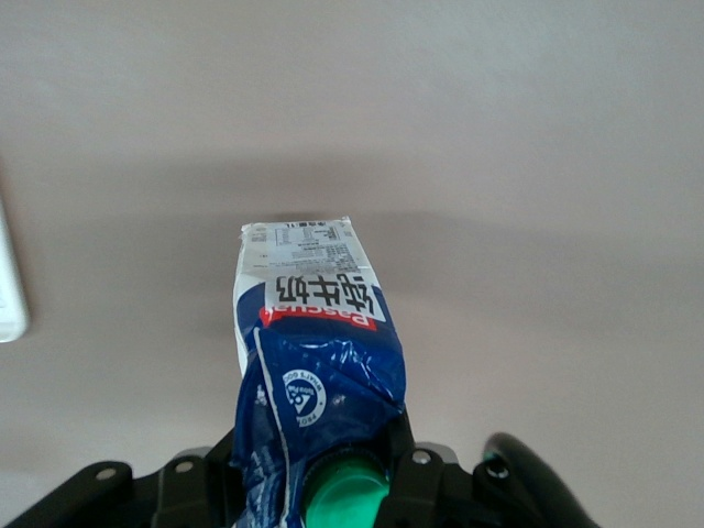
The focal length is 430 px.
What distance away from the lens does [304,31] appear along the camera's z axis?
13.28 inches

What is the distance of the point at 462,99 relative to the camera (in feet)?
1.133

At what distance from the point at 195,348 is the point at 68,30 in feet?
1.016

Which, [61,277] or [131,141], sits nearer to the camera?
[131,141]

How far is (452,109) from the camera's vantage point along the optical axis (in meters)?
0.349

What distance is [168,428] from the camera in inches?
19.58

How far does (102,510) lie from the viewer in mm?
95

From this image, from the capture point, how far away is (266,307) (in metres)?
0.148

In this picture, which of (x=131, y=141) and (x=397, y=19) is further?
(x=131, y=141)

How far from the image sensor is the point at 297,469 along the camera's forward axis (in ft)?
0.395

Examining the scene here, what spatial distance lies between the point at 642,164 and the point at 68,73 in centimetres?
49.4

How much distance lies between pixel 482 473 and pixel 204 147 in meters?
0.354

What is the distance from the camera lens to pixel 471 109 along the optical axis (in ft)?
1.140

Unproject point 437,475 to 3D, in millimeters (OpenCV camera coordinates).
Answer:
(21, 54, 108)

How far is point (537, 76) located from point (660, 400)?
0.345 metres

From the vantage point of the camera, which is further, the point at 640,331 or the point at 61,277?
the point at 61,277

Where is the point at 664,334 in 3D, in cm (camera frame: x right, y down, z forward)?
(29.7, 6.6, 40.3)

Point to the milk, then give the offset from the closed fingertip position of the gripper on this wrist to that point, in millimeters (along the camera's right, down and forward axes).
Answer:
(314, 363), offset (-1, -30, -36)
